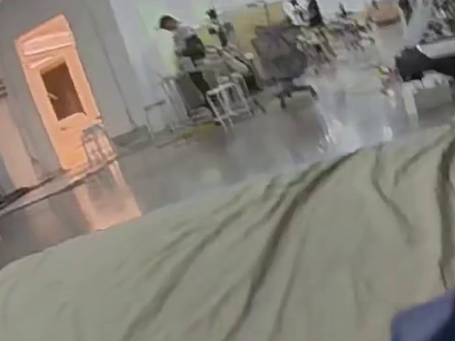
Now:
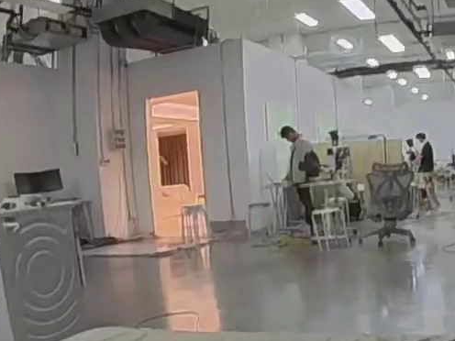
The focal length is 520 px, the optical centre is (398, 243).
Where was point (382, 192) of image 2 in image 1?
[270, 53]
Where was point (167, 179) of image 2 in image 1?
[61, 113]
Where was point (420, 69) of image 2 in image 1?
out of view
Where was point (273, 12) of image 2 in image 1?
out of view
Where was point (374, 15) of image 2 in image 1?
out of view
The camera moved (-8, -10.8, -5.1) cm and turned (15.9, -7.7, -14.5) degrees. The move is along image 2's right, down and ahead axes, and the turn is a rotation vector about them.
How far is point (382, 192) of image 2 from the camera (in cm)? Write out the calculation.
In image 1: (270, 53)
Lens distortion: too large to triangulate
Depth: about 570.1 cm
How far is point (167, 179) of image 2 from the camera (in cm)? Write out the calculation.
In image 1: (61, 113)
Lens distortion: too large to triangulate
Depth: about 773.5 cm
